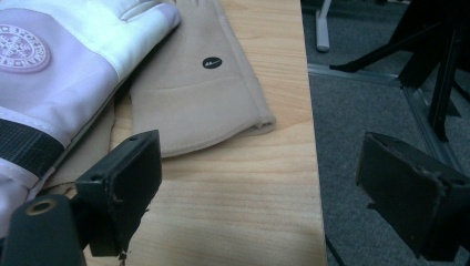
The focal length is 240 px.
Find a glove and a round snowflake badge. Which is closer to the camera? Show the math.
Glove: pixel (197, 98), depth ≈ 16.2 cm
Round snowflake badge: pixel (24, 55), depth ≈ 12.2 cm
Depths: 12.2 < 16.2
Closer to the camera: round snowflake badge
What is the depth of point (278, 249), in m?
0.107
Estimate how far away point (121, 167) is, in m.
0.066
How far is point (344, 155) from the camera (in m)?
0.890
